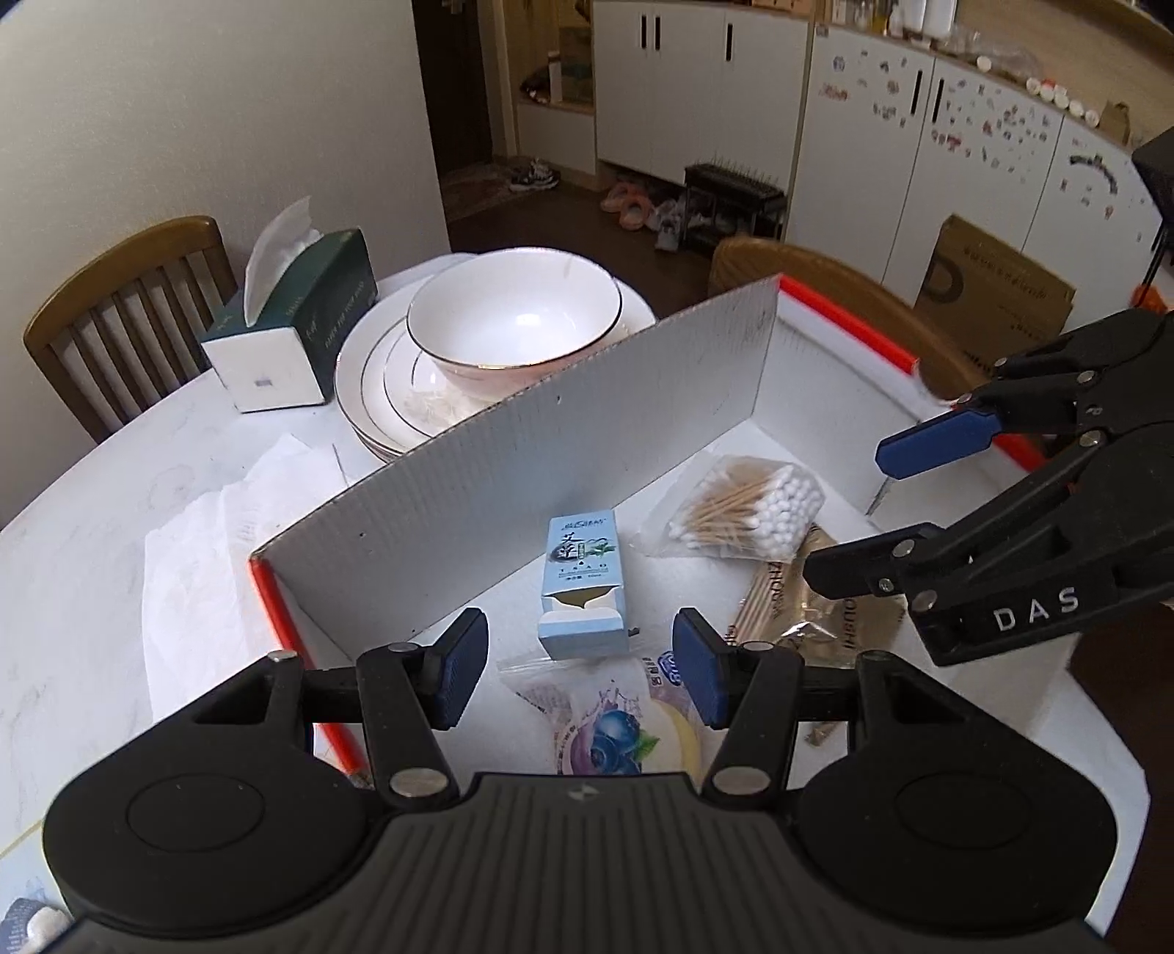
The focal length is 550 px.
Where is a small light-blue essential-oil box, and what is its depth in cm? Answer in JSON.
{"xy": [585, 621], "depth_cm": 17.9}
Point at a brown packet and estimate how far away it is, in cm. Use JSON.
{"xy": [780, 610], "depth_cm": 21.7}
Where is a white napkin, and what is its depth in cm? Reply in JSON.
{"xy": [205, 624], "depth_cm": 25.7}
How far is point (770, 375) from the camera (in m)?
0.31
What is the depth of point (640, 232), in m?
2.06
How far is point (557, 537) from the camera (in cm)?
23.6
